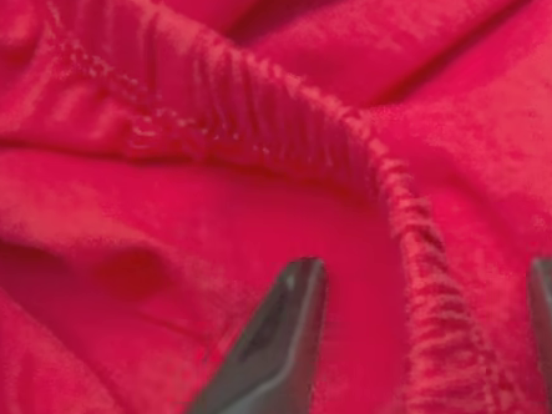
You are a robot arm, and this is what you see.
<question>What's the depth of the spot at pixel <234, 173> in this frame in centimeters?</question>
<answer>12.2</answer>
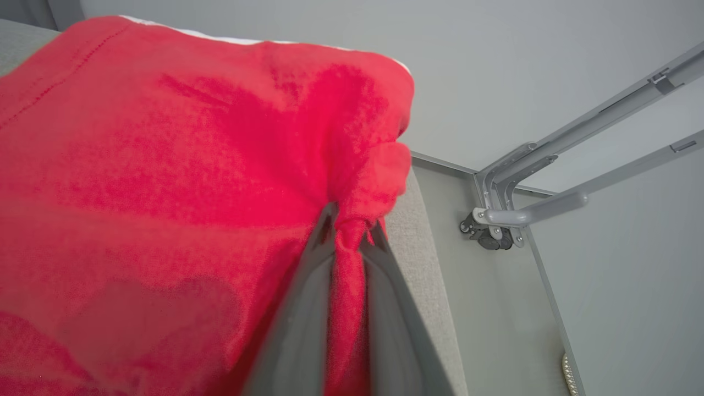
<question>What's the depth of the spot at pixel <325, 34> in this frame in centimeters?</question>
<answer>45.4</answer>
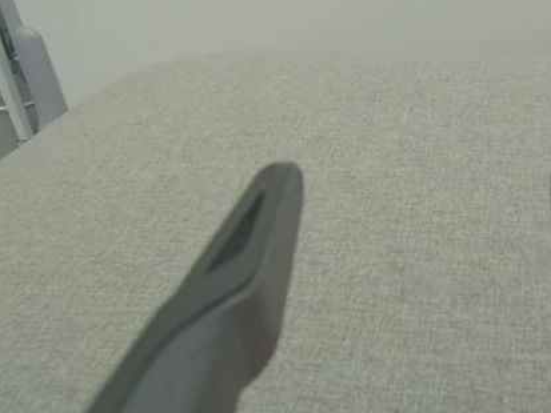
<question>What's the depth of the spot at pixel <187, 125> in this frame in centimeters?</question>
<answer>42.2</answer>
